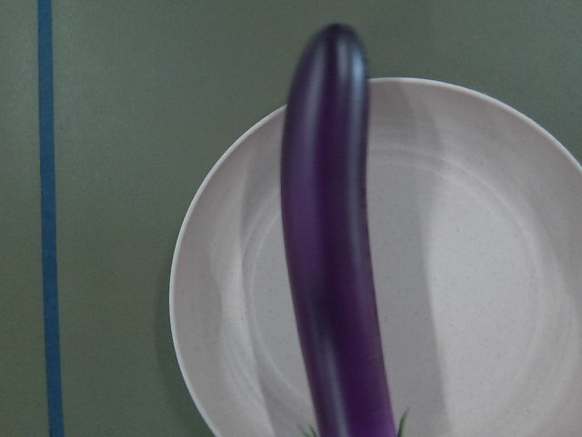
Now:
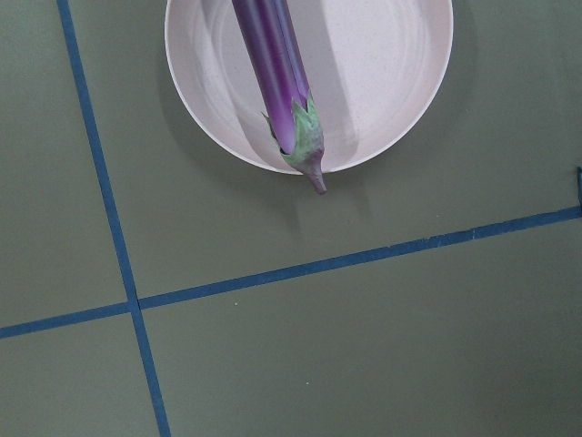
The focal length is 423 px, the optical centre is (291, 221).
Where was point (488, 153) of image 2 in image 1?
out of view
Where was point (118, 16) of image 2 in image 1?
[120, 199]
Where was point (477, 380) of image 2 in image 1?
out of view
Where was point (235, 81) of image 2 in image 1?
[266, 328]
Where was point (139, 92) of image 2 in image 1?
[128, 309]
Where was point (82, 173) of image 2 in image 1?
[28, 405]
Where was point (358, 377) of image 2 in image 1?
out of view
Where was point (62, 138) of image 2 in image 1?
[11, 350]
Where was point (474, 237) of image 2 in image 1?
out of view
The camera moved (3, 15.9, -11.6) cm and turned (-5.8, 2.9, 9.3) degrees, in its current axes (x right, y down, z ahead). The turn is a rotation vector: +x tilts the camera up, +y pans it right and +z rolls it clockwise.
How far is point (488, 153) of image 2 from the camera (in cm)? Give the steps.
Same point in image 1: out of view, so can't triangulate
Depth ~ 35.9 cm
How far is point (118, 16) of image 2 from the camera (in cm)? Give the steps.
Same point in image 1: (120, 199)
Lens distortion: small
With the camera's turn undone = (120, 199) rotated by (5.8, -2.9, -9.3) degrees = (88, 186)
Parallax in y = 186 - 16 = 170 px
Pixels from centre = 186 - 221 = -35 px
Depth = (focal length * move down - pixels from centre * move ahead) / parallax = (423 * 15.9 - (-35) * (-11.6)) / 170 = (6725.7 - 406) / 170 = 6319.7 / 170 = 37.2 cm
